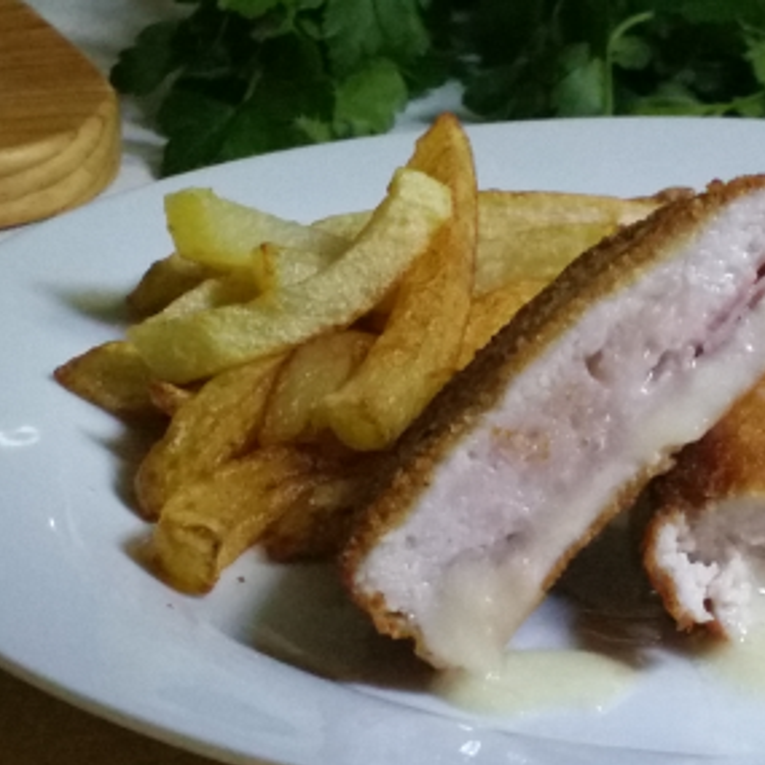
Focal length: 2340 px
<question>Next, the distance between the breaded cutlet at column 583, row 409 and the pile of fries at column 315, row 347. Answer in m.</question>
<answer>0.049</answer>
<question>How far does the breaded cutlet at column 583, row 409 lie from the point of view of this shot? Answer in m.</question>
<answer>0.350</answer>
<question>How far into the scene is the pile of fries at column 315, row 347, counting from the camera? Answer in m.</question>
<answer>0.372</answer>
